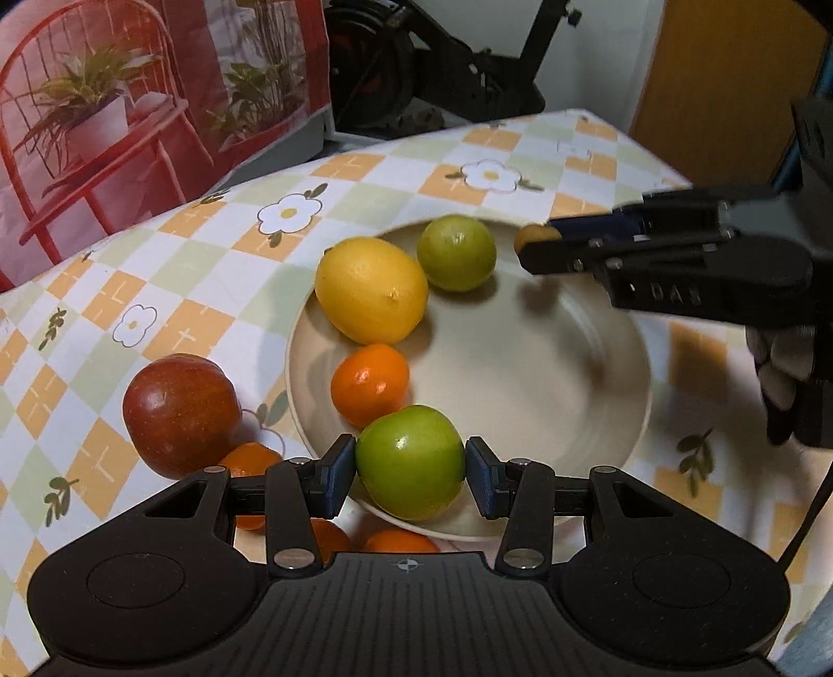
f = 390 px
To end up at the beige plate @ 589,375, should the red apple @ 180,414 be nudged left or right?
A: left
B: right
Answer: B
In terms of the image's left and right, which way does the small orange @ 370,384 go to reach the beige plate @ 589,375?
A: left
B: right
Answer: B
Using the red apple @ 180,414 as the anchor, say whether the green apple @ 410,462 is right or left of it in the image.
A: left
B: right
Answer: B
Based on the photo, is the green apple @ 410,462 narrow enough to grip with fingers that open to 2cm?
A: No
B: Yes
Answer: A
